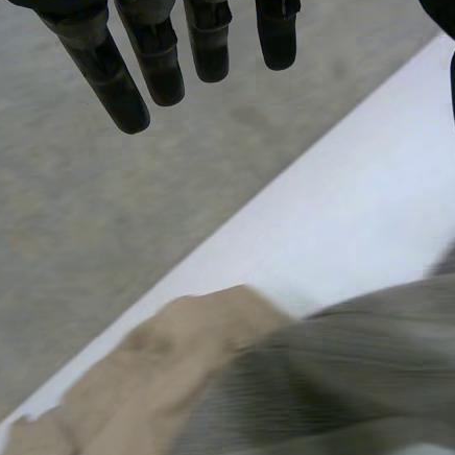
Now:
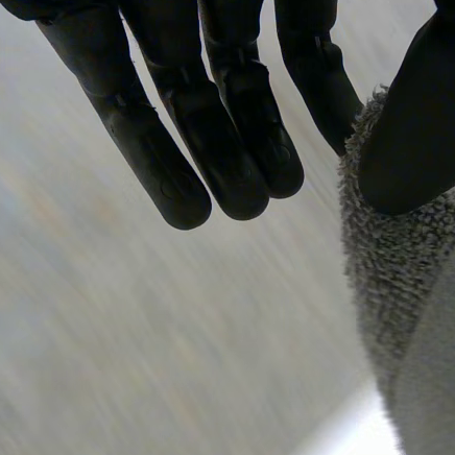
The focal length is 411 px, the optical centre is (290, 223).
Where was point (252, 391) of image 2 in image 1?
[103, 236]
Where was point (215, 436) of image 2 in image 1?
[69, 277]
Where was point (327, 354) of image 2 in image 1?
[179, 202]
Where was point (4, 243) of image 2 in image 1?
out of view
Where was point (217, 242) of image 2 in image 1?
[50, 86]
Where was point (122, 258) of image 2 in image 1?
out of view
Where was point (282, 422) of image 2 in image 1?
[137, 263]
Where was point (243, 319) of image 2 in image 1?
[88, 168]
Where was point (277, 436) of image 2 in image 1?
[133, 275]
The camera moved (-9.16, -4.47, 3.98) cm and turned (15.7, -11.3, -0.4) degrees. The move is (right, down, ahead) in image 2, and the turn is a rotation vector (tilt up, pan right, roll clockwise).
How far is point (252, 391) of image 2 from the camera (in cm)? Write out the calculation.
In image 1: (103, 236)
Lens distortion: small
With the camera's turn undone = (103, 236) rotated by (-15.7, 11.3, 0.4) degrees = (188, 347)
Disparity in x = 188 - 252 = -64 px
Pixels from centre = 188 - 290 = -102 px
Depth = (focal length * move right - pixels from centre * move ahead) / disparity = (411 * (-9.16) - (-102) * 3.98) / (-64) = (-3764.76 - (-405.96)) / (-64) = -3358.8 / (-64) = 52.5 cm
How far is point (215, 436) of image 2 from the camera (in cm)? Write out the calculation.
In image 1: (69, 277)
Lens distortion: small
With the camera's turn undone = (69, 277) rotated by (-15.7, 11.3, 0.4) degrees = (152, 388)
Disparity in x = 152 - 215 = -63 px
Pixels from centre = 152 - 290 = -138 px
Depth = (focal length * move right - pixels from centre * move ahead) / disparity = (411 * (-9.16) - (-138) * 3.98) / (-63) = (-3764.76 - (-549.24)) / (-63) = -3215.52 / (-63) = 51.0 cm
